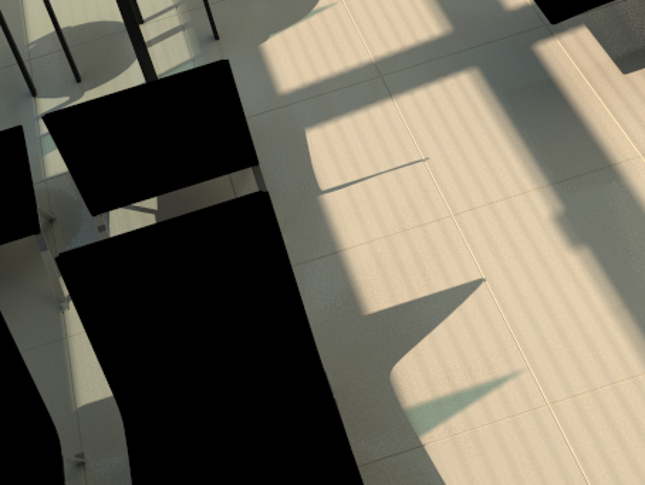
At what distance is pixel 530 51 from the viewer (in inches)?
232

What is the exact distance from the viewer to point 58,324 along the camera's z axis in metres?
5.12

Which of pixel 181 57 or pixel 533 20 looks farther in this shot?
pixel 181 57

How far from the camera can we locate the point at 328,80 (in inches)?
239

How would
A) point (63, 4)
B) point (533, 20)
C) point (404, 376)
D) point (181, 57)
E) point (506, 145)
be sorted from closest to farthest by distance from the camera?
1. point (404, 376)
2. point (506, 145)
3. point (533, 20)
4. point (181, 57)
5. point (63, 4)

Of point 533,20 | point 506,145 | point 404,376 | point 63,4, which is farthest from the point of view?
point 63,4

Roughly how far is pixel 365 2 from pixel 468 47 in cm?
75

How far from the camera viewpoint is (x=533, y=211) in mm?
5040

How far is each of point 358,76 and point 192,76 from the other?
151cm

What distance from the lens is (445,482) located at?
4.07 metres

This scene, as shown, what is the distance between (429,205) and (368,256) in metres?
0.37

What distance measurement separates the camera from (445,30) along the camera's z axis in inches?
244

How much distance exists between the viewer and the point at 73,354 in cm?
496

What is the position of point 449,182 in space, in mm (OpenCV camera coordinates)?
(538, -244, 5291)

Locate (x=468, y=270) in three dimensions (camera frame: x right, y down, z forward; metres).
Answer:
(0.57, 0.11, 4.85)

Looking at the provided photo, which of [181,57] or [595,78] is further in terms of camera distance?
[181,57]

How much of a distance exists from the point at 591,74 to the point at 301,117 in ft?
4.36

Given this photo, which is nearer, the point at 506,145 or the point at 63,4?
the point at 506,145

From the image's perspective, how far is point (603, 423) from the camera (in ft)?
13.5

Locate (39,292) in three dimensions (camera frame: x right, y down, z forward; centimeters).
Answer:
(-119, 22, 531)

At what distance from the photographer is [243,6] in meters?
6.78

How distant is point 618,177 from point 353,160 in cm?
117

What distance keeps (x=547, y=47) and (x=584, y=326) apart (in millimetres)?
1848
